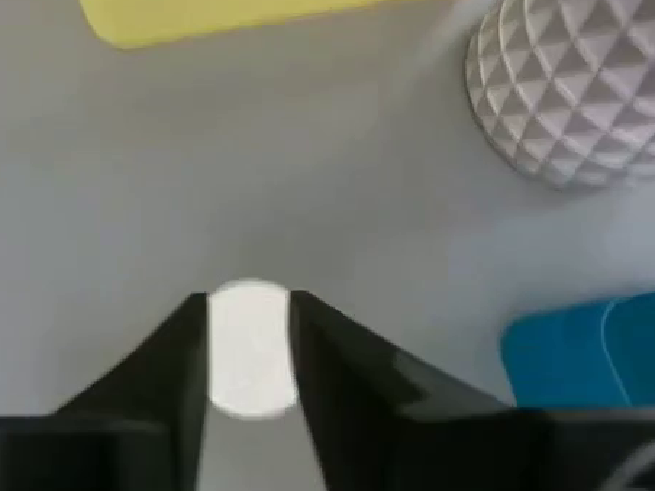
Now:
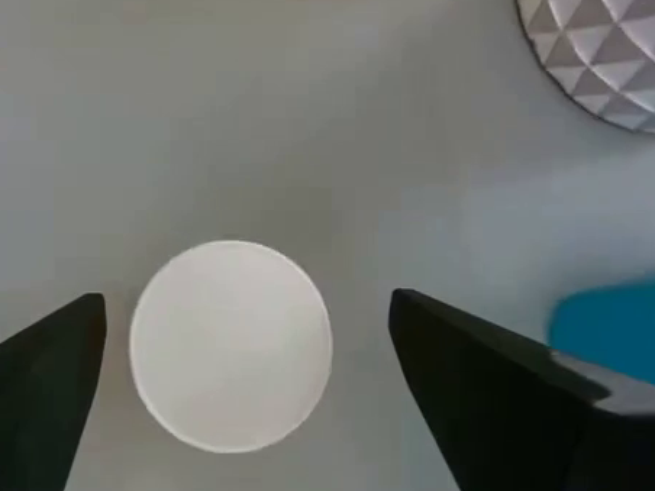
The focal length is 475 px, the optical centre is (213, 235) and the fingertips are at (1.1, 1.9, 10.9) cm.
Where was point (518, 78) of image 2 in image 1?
[470, 150]
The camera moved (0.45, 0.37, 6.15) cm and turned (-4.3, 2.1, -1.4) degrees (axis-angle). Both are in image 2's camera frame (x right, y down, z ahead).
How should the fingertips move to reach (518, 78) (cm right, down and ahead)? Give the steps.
Match in image 1: (470, 150)
Lens distortion: small
With the camera's turn undone = (470, 150) rotated by (4.3, -2.1, 1.4) degrees = (454, 121)
Shift in x = 454 − 518 = -64 px
Pixels from centre = 454 − 213 = 241 px
Depth = (focal length × move right − pixels from centre × move ahead) ÷ shift = (475 × 0.45 − 241 × 6.15) ÷ (-64) = (213.75 − 1482.15) ÷ (-64) = -1268.4 ÷ (-64) = 19.8 cm
Right of the camera ≈ 12.9 cm
Down from the camera ≈ -6.6 cm
From the fingertips = (right, down, depth) − fingertips = (12.9, -6.6, 19.8) − (1.1, 1.9, 10.9) = (11.8, -8.5, 8.9) cm
If I closed now, would that point be between the fingertips? no
